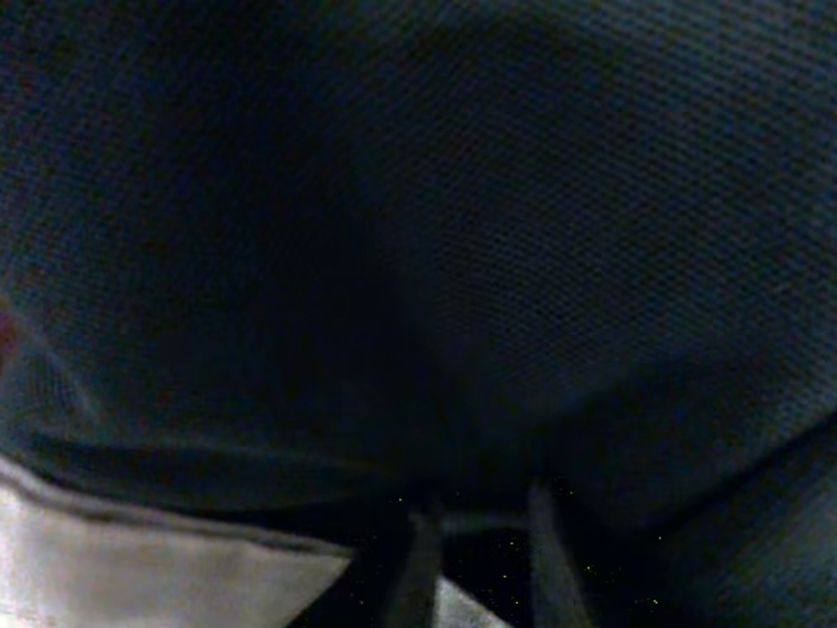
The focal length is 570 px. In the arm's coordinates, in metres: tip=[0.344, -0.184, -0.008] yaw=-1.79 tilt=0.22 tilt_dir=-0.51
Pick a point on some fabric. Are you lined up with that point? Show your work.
Fabric: at (473, 252)
Where the gripper would land: (483, 512)
Gap right in the picture ≈ -0.002 m
Gap up in the picture ≈ 0.046 m
Picture right, in the arm's axes = (cos(yaw), sin(yaw)) = (cos(-1.79), sin(-1.79)) = (-0.217, -0.976)
Picture up, in the arm's axes = (-sin(yaw), cos(yaw)) = (0.976, -0.217)
Move = gap right × picture right + gap up × picture up = -0.002 × (-0.217, -0.976) + 0.046 × (0.976, -0.217) = (0.045, -0.008) m
New position = tip + move = (0.344, -0.184) + (0.045, -0.008) = (0.389, -0.192) m
Distance to move = √(0.045² + (-0.008)²) = 0.046 m
Lined up (within 0.02 m)? 0.046 ≥ 0.02, so no
